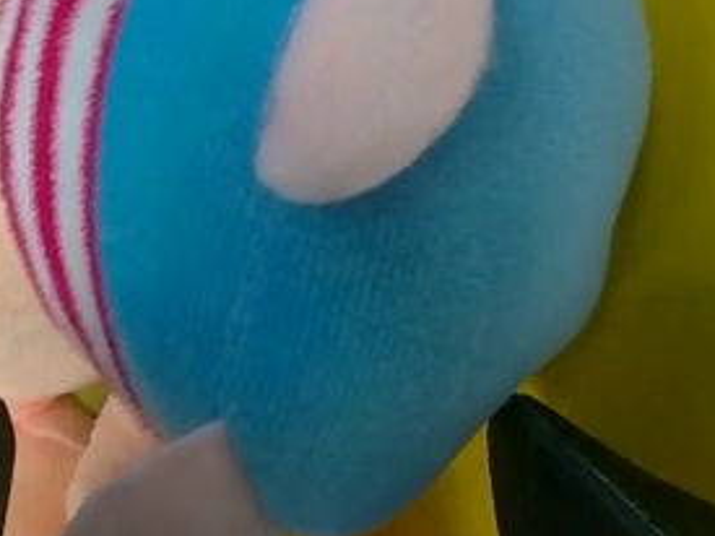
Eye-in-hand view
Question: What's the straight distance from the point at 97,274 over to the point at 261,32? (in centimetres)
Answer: Roughly 3.2 centimeters.

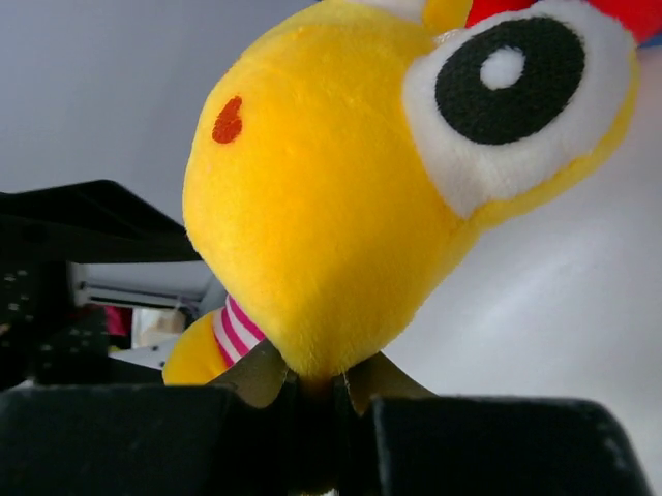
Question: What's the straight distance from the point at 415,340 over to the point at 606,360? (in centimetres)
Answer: Roughly 16.8 centimeters.

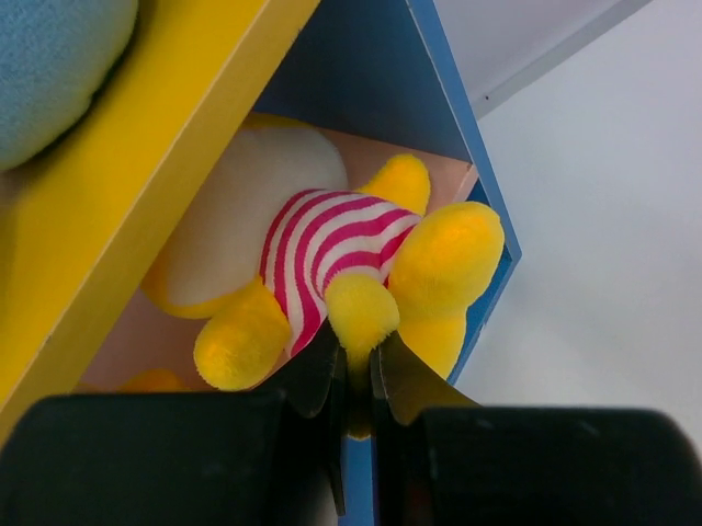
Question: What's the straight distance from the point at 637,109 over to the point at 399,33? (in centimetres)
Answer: Roughly 27.5 centimeters.

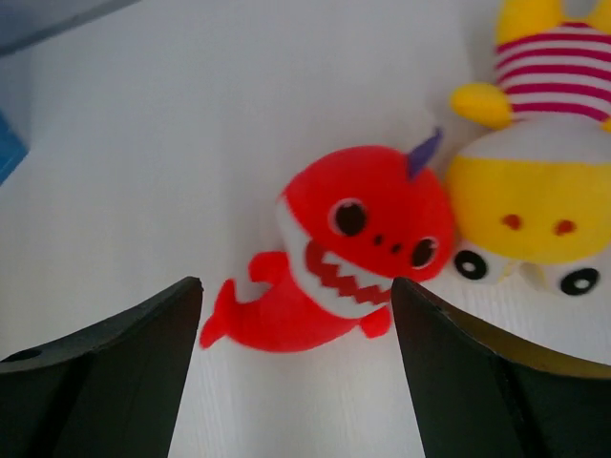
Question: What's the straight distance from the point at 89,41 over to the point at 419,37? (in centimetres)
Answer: Roughly 37.2 centimeters.

